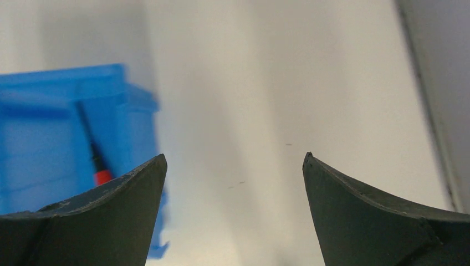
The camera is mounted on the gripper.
which way to nudge the arm for the screwdriver, left or right
=> Left
Ignoring left-right and up-down, how far ahead of the fingers along the approach axis is the screwdriver? [inches]
=> Around 3.4 in
